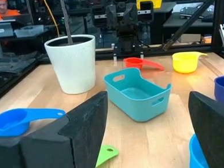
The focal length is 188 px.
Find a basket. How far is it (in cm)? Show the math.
Pixel: (137, 94)
Endpoints: (103, 79), (167, 108)
Span in the image = sqrt((167 - 103)^2 + (108 - 79)^2) = 70 px
Real span ≈ 16.8 cm
Depth = focal length * real span / span in the image = 188 * 16.8 / 70 = 45.1 cm
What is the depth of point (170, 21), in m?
1.182
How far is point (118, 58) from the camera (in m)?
0.760
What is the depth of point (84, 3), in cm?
339.5
